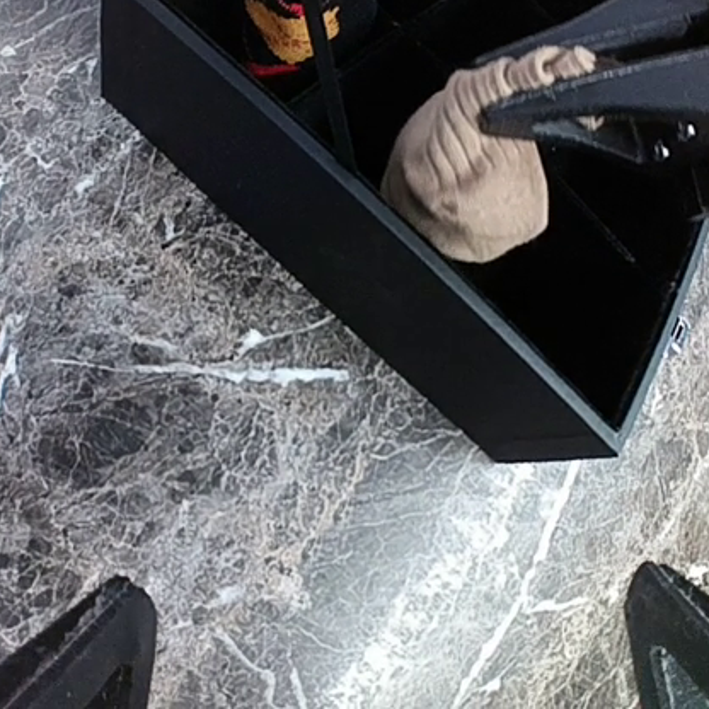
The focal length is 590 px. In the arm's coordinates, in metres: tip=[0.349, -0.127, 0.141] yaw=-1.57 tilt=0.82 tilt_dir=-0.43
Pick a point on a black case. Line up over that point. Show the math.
Black case: pixel (524, 341)
Going straight down, the gripper lands at: (255, 543)
Gap right in the image ~ 0.068 m
Gap up in the image ~ 0.066 m
Image right, in the arm's axes = (cos(yaw), sin(yaw)) = (cos(-1.57), sin(-1.57)) = (0.001, -1.000)
Image up, in the arm's axes = (-sin(yaw), cos(yaw)) = (1.000, 0.001)
Move = gap right * image right + gap up * image up = 0.068 * (0.001, -1.000) + 0.066 * (1.000, 0.001) = (0.066, -0.068) m
Target = tip + move = (0.349, -0.127) + (0.066, -0.068) = (0.415, -0.195) m
Distance to move = sqrt(0.066**2 + (-0.068)**2) = 0.095 m
Lined up to begin with (within 0.02 m)? 0.095 >= 0.02, so no
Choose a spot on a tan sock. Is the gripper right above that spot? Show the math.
Tan sock: pixel (467, 188)
Going straight down, the gripper lands at: (255, 543)
Gap right in the image ~ 0.046 m
Gap up in the image ~ 0.112 m
Image right, in the arm's axes = (cos(yaw), sin(yaw)) = (cos(-1.57), sin(-1.57)) = (0.001, -1.000)
Image up, in the arm's axes = (-sin(yaw), cos(yaw)) = (1.000, 0.001)
Move = gap right * image right + gap up * image up = 0.046 * (0.001, -1.000) + 0.112 * (1.000, 0.001) = (0.112, -0.046) m
Target = tip + move = (0.349, -0.127) + (0.112, -0.046) = (0.461, -0.173) m
Distance to move = sqrt(0.112**2 + (-0.046)**2) = 0.121 m
Lined up (within 0.02 m)? 0.121 >= 0.02, so no
